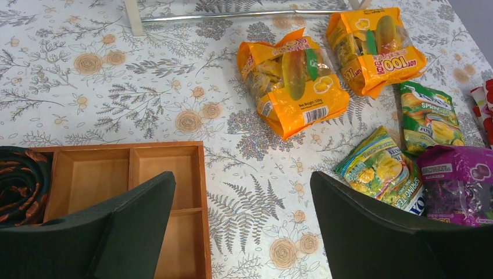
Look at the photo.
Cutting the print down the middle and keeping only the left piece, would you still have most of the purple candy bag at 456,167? No
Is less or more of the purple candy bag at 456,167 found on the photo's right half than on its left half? More
